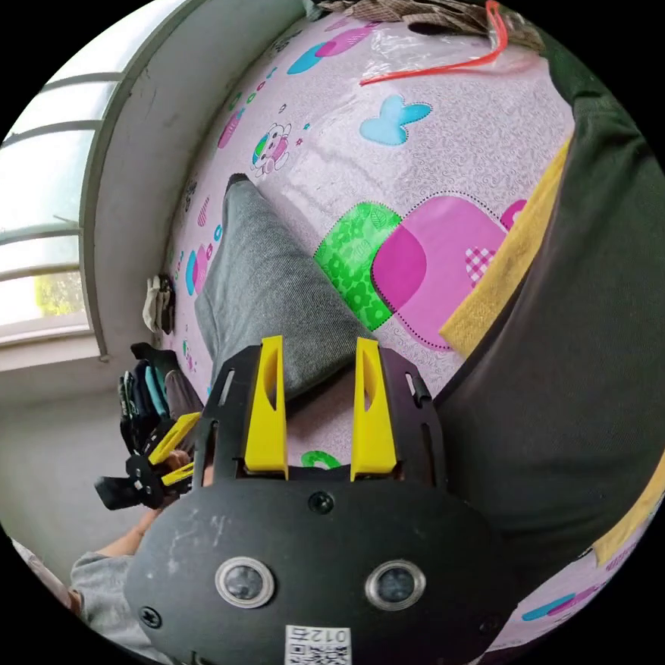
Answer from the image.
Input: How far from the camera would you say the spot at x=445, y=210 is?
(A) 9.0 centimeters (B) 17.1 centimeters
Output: (B)
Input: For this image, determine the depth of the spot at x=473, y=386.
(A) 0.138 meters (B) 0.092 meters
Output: (A)
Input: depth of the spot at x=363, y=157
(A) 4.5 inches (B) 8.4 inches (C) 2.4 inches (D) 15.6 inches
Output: (B)
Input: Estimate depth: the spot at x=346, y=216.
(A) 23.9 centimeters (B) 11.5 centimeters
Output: (A)
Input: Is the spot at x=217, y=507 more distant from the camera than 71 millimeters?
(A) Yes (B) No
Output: (B)
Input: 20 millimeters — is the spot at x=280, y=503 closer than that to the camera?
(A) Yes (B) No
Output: (B)
